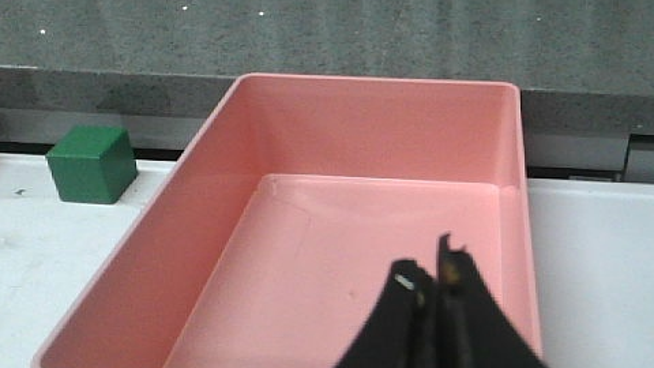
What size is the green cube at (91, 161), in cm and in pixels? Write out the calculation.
Physical size ≈ 6.6 cm
Edges: (90, 202), (93, 128)
Size in pixels = √((93 - 90)² + (202 - 128)²) = 74 px
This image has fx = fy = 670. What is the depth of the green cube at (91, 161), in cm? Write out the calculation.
Depth = focal length × physical size / size in pixels = 670 × 6.6 / 74 = 59.8 cm
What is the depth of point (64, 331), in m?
0.34
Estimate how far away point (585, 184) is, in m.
0.62
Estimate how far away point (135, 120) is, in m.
0.63
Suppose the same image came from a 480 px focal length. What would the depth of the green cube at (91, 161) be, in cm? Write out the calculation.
Depth = focal length × physical size / size in pixels = 480 × 6.6 / 74 = 42.8 cm
